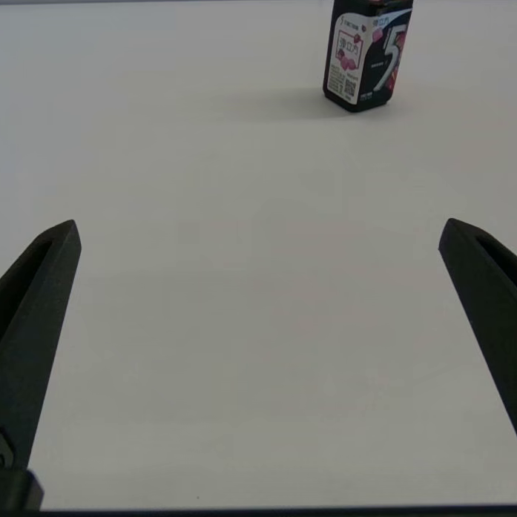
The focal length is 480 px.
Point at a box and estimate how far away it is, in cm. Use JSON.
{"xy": [373, 6], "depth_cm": 30.8}
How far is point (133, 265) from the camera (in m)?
0.246
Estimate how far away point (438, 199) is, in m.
0.281
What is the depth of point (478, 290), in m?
0.102
